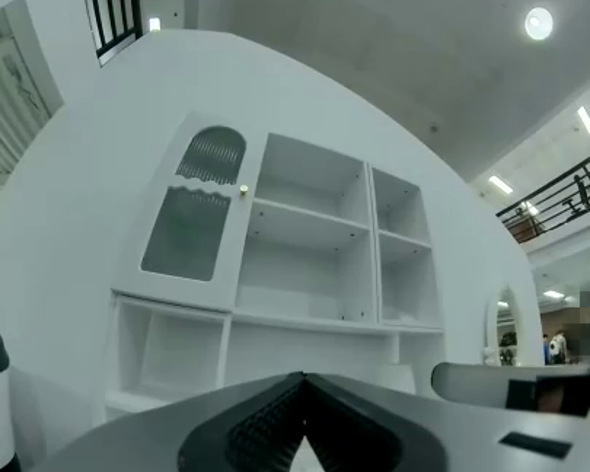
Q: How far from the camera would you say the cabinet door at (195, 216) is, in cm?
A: 56.1 cm
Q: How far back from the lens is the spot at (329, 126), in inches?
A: 53.1 in
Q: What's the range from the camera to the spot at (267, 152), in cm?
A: 85.8 cm
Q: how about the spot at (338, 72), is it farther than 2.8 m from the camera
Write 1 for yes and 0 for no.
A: 1
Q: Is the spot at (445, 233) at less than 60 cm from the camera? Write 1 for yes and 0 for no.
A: 0
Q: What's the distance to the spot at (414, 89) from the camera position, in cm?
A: 394.5 cm
